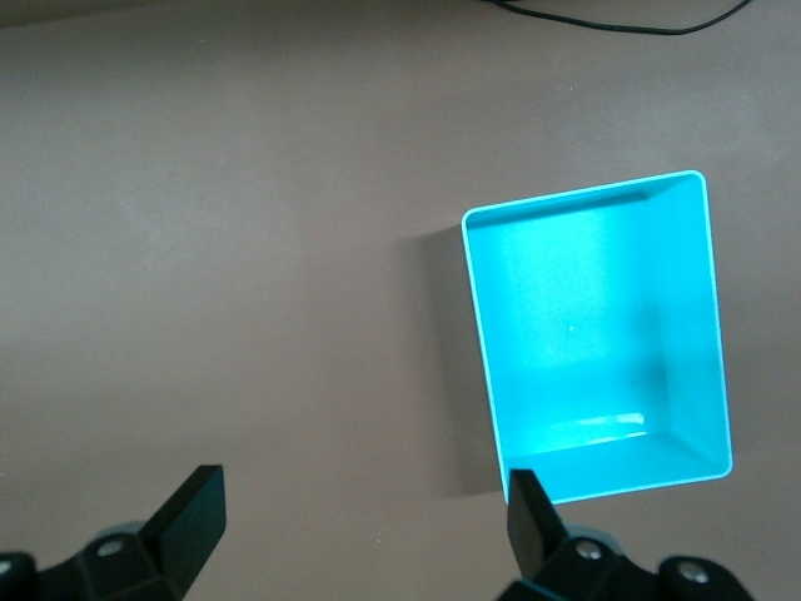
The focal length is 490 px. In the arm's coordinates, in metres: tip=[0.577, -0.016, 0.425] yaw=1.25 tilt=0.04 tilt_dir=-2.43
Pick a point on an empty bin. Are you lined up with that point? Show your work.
Empty bin: pixel (581, 195)
Spot straight below the gripper: (402, 318)
Gap right in the picture ≈ 0.185 m
Gap up in the picture ≈ 0.135 m
Picture right, in the arm's axes = (cos(yaw), sin(yaw)) = (cos(1.25), sin(1.25)) = (0.315, 0.949)
Picture up, in the arm's axes = (-sin(yaw), cos(yaw)) = (-0.949, 0.315)
Move = gap right × picture right + gap up × picture up = 0.185 × (0.315, 0.949) + 0.135 × (-0.949, 0.315) = (-0.070, 0.218) m
Target = tip + move = (0.577, -0.016) + (-0.070, 0.218) = (0.507, 0.202) m
Distance to move = √((-0.070)² + 0.218²) = 0.229 m
Lined up (within 0.02 m)? 0.229 ≥ 0.02, so no
